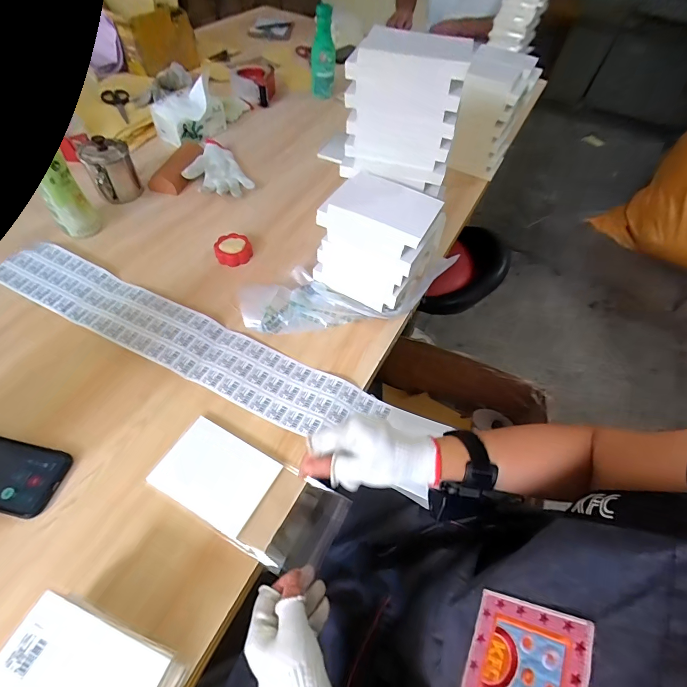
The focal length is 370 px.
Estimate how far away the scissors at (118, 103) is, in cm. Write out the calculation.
Edge pixels: (100, 95), (129, 121)
Physical size across the line of sight ≈ 10.1 cm
Size in the image = √((129 − 100)² + (121 − 95)²) = 39 px
Distance from the camera = focal length × physical size ÷ size in the image = 370 × 10.1 ÷ 39 = 95.8 cm
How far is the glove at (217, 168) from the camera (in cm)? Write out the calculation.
Edge pixels: (203, 148), (254, 188)
Physical size across the line of sight ≈ 14.5 cm
Size in the image = √((254 − 203)² + (188 − 148)²) = 65 px
Distance from the camera = focal length × physical size ÷ size in the image = 370 × 14.5 ÷ 65 = 82.5 cm
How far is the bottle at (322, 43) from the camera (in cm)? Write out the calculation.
Edge pixels: (326, 2), (320, 98)
Physical size across the line of sight ≈ 27.3 cm
Size in the image = √((326 − 320)² + (98 − 2)²) = 96 px
Distance from the camera = focal length × physical size ÷ size in the image = 370 × 27.3 ÷ 96 = 105.2 cm
